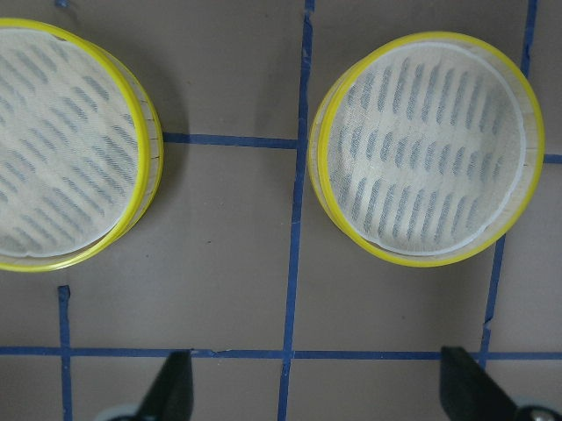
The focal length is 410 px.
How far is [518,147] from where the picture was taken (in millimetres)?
415

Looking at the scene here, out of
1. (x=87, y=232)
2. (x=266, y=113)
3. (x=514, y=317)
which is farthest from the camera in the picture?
(x=514, y=317)

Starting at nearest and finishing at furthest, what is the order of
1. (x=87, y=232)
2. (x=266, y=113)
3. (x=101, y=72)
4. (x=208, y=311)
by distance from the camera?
1. (x=101, y=72)
2. (x=87, y=232)
3. (x=266, y=113)
4. (x=208, y=311)

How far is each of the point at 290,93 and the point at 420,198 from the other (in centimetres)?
17.4

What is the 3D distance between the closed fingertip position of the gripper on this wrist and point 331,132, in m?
0.28

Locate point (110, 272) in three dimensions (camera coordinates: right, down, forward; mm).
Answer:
(-185, 65, 437)

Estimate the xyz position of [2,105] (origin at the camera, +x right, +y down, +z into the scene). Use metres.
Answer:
(-0.251, -0.095, 0.363)

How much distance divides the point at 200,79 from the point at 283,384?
1.154 feet

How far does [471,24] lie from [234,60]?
0.25 meters

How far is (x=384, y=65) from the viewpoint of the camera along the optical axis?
39.7 cm

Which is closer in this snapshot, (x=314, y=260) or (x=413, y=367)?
(x=314, y=260)

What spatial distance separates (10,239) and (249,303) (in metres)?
0.24

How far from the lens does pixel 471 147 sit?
0.42 meters

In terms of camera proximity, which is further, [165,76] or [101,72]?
[165,76]

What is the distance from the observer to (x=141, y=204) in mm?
379

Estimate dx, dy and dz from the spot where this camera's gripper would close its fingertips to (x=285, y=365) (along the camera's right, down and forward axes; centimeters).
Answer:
(-0.8, 12.0, 31.1)

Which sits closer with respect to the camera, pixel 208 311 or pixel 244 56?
pixel 244 56

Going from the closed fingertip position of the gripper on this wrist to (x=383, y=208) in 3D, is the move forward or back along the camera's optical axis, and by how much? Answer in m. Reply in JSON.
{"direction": "forward", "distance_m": 0.264}

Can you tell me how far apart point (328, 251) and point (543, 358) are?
0.30 m

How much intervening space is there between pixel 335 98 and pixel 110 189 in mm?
228

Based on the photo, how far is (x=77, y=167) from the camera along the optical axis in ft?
1.26

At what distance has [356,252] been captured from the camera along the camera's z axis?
1.498 ft

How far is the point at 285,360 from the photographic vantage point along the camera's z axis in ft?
1.54

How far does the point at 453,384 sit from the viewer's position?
0.440 ft

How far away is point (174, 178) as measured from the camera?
42.5 cm

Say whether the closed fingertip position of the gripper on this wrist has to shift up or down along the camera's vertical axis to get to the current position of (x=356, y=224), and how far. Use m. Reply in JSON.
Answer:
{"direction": "up", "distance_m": 0.044}

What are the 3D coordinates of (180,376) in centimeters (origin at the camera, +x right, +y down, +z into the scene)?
(-3.3, 5.3, 13.0)
